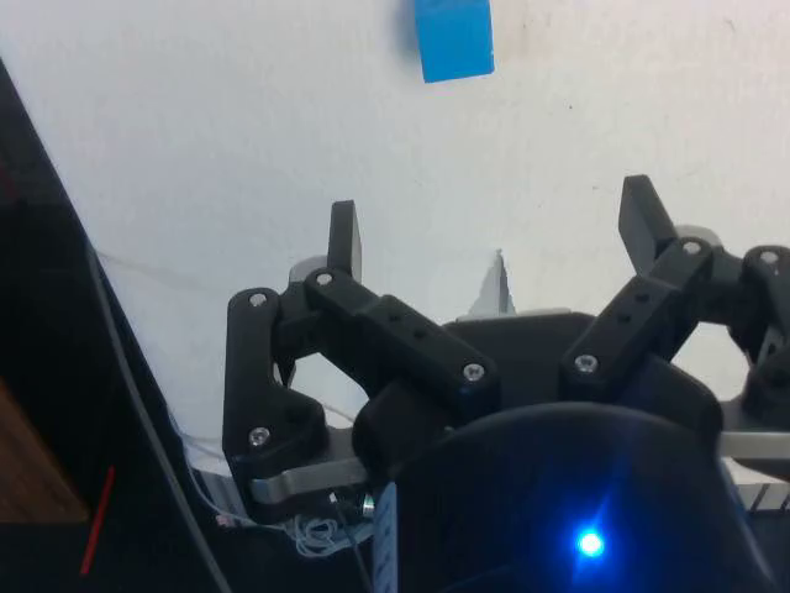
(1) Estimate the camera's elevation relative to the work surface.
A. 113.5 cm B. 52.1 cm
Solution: B
